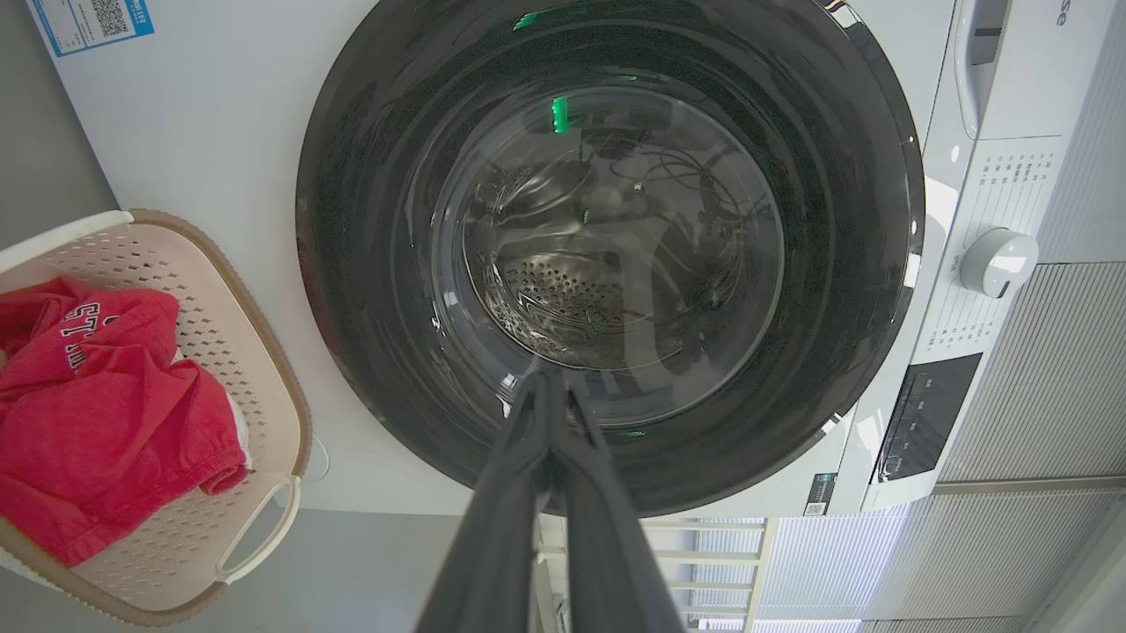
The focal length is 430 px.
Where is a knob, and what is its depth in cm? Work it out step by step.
Pixel: (998, 262)
Edges: (986, 294), (1011, 230)
Size in pixels = √((1011 - 986)² + (294 - 230)²) = 69 px
Actual size ≈ 5.1 cm
Depth = focal length · actual size / size in pixels = 430 · 5.1 / 69 = 31.8 cm
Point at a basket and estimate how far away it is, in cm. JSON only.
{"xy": [162, 574], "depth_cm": 31.9}
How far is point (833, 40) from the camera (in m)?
0.243
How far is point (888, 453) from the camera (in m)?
0.416
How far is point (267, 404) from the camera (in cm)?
42.3
